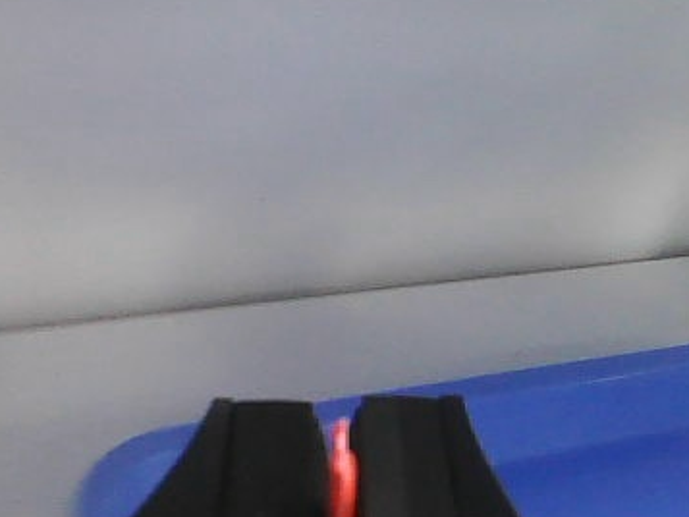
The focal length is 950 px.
(1) What is the depth value of point 238,245? Use millimeters.
Solution: 489 millimetres.
(2) Give the 3D distance separating point 238,245 and point 58,406. Use millimeters.
Solution: 125 millimetres.
(3) Camera-to-point 300,122 range? Use millimeters.
Solution: 467 millimetres.
(4) Who's closer to the camera, point 58,406 or point 477,39?
Solution: Point 58,406.
